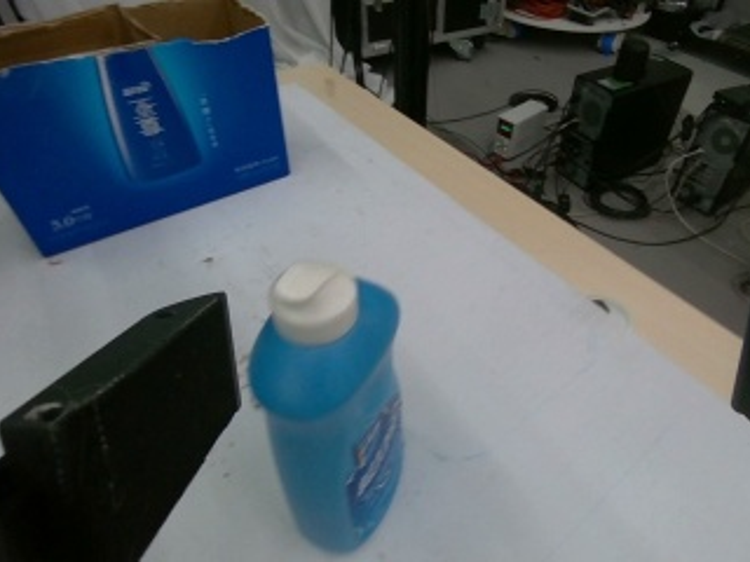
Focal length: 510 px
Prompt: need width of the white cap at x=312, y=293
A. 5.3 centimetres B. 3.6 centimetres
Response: B.

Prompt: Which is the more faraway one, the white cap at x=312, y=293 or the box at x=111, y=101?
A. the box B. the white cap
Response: A.

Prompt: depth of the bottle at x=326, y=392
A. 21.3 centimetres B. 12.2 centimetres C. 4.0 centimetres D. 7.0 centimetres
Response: A.

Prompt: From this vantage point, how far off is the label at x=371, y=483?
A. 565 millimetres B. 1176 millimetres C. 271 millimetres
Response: C.

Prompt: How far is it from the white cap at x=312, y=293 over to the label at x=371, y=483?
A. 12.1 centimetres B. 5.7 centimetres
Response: A.

